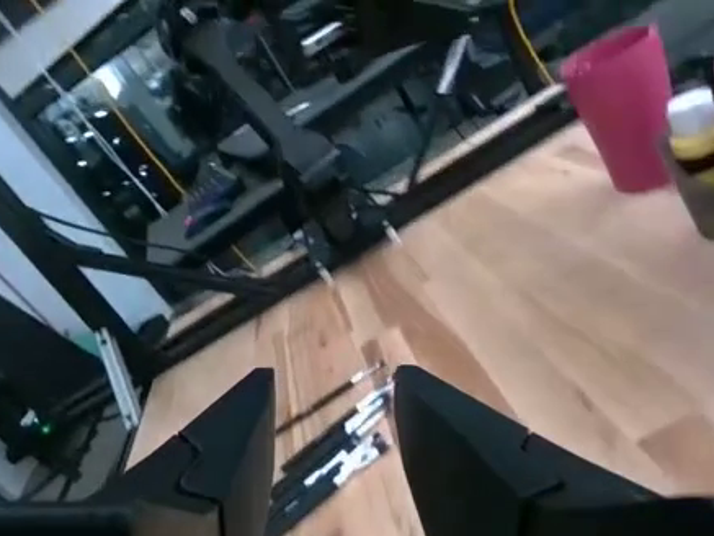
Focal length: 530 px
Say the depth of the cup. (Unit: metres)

0.432

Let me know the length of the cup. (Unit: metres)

0.146

